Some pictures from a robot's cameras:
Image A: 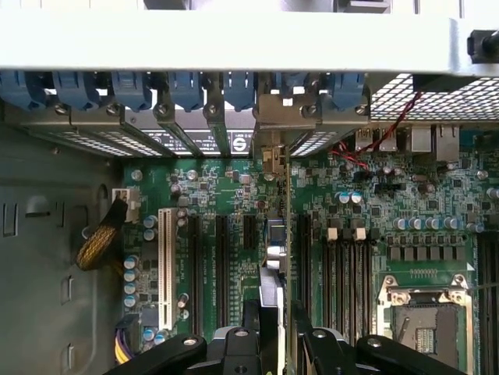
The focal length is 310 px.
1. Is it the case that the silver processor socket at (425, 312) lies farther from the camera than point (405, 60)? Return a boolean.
true
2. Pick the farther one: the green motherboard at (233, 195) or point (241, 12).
the green motherboard at (233, 195)
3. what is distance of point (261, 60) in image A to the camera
83 millimetres
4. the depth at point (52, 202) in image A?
157 millimetres
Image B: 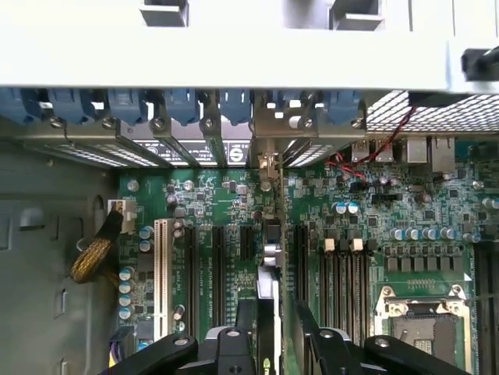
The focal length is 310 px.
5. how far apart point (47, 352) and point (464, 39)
219 millimetres
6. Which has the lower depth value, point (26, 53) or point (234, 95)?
point (26, 53)
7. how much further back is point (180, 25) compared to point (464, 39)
150 millimetres
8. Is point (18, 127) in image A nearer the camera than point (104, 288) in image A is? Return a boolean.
true
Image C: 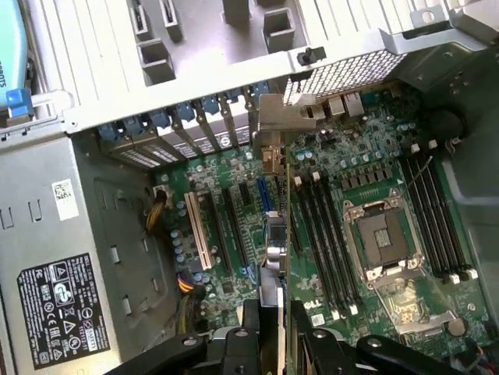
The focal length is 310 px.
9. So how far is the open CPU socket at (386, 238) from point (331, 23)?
280 millimetres
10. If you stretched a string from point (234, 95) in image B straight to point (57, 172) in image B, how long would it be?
114 millimetres
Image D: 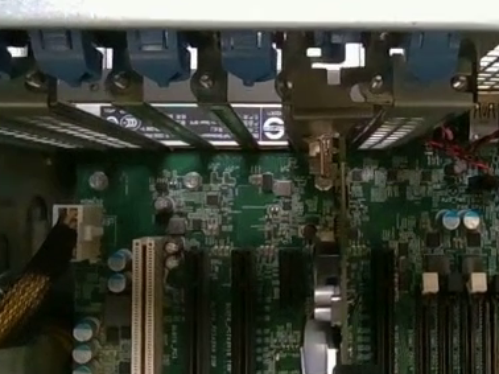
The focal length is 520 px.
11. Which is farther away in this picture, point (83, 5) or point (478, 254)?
point (478, 254)
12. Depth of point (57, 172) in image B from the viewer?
163 millimetres
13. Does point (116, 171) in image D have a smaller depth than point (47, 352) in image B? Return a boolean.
false
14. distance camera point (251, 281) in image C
340 millimetres
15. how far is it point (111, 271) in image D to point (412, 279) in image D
134 millimetres
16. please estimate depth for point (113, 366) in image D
236 millimetres
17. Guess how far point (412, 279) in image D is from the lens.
227 millimetres
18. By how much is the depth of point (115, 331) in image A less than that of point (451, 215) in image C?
141 millimetres
